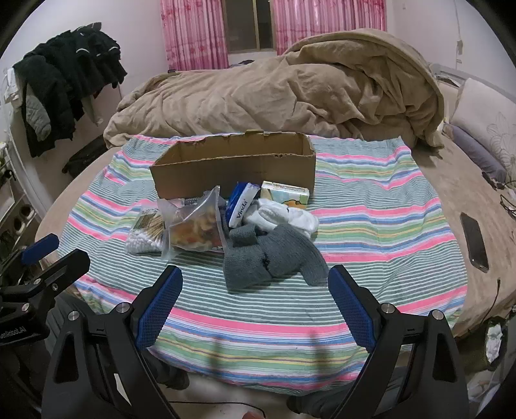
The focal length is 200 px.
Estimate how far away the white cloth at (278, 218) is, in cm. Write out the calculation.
Real span ≈ 8.8 cm
Edge pixels: (247, 209), (316, 229)
Span in pixels = √((316 − 247)² + (229 − 209)²) = 72 px
Depth = focal length × real span / span in pixels = 200 × 8.8 / 72 = 24.4 cm
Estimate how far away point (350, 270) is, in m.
0.219
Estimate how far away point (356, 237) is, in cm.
24.8
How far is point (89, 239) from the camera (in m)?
0.279
